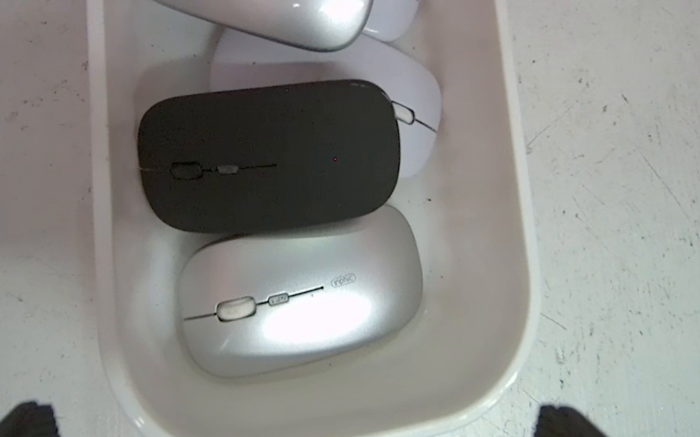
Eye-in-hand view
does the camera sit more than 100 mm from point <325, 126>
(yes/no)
yes
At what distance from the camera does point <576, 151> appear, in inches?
about 11.7 in
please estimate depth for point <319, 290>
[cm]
about 23.3 cm
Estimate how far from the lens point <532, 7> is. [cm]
about 29.2 cm
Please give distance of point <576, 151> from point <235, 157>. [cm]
about 19.1 cm
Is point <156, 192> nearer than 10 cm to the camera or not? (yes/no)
no
